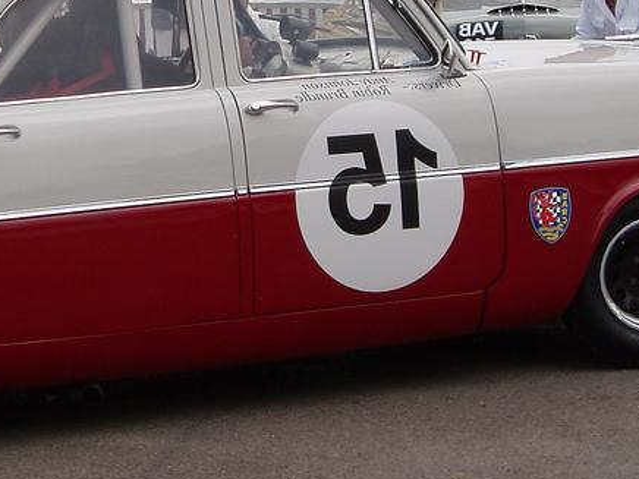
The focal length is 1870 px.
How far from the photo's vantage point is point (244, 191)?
20.3ft

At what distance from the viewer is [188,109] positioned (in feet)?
20.2

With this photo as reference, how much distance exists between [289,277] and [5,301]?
0.99 meters

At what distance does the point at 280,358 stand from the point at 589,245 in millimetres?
1199

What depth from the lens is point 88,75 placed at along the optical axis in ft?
20.0

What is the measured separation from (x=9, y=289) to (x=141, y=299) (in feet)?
1.48

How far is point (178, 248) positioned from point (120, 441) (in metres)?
0.66

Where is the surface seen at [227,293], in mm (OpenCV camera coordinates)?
(-303, 179, 6199)

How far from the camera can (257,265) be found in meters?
6.22

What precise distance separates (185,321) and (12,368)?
597 millimetres

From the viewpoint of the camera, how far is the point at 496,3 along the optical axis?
46.5ft

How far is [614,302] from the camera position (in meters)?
6.99

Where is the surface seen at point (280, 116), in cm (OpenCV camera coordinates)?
(-13, -41, 628)

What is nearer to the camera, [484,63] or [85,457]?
[85,457]

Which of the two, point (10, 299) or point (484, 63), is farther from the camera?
point (484, 63)

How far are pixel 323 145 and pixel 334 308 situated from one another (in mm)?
556

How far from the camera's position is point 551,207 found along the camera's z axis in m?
6.68

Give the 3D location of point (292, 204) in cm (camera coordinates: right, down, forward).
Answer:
(-9, -12, 626)

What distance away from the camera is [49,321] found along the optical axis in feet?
19.5

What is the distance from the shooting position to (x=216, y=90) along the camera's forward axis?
20.5ft
